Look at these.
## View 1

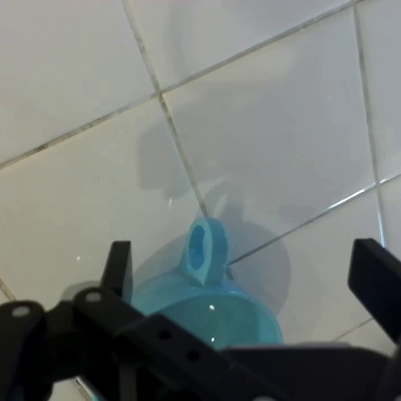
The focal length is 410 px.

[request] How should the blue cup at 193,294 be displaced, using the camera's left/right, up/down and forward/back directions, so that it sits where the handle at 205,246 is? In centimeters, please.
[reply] right: 0.7, up: 2.6 and forward: 0.4
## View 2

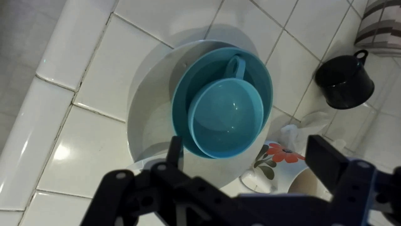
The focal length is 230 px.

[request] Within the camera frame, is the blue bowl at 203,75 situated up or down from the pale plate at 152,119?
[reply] up
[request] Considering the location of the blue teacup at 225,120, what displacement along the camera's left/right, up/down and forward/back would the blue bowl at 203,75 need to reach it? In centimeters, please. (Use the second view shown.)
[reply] right: 3.1, down: 5.7 and forward: 3.6
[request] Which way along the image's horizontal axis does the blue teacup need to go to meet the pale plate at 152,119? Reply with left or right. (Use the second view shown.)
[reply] left
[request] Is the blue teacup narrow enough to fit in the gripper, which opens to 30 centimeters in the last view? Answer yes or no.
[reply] Yes
